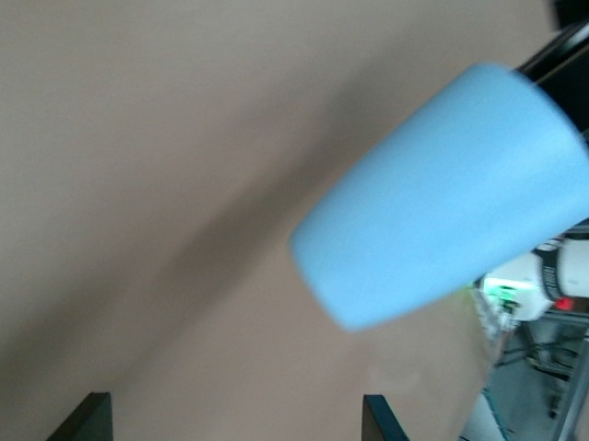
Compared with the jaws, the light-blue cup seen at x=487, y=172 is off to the right.
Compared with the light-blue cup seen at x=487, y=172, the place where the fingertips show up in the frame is lower.
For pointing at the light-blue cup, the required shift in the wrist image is up.
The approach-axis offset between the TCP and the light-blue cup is 81 millimeters.
